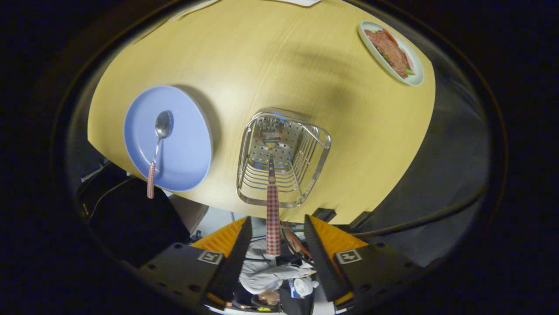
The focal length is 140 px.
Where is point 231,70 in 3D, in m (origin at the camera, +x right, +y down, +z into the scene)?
(-0.073, -0.153, 0.154)

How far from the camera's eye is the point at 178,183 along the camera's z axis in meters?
0.216

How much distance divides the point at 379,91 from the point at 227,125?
283 mm

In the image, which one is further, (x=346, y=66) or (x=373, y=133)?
(x=373, y=133)

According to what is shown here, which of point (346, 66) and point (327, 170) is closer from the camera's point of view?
point (346, 66)

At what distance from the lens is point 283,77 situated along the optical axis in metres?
0.172

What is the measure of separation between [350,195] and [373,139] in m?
0.159

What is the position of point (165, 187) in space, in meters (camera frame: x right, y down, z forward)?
(-0.227, 0.053, 0.206)

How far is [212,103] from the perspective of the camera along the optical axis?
0.175m

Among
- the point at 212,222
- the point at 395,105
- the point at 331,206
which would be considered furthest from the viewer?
the point at 212,222

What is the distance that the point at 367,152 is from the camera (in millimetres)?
254

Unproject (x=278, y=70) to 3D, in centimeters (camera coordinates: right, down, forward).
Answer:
(-0.6, -15.4, 16.5)

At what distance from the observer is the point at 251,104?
188 millimetres

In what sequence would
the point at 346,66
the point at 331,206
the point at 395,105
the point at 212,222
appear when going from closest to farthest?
the point at 346,66
the point at 395,105
the point at 331,206
the point at 212,222

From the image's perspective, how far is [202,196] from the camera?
0.259 metres

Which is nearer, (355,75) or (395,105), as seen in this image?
(355,75)

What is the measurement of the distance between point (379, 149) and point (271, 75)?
26.2cm

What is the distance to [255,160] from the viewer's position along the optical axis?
230 mm

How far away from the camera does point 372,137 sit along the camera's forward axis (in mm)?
238

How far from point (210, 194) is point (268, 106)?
0.219 m

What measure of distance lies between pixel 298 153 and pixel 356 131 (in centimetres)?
11.8

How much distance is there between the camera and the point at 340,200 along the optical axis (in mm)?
312

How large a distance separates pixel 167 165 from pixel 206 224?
1135 millimetres
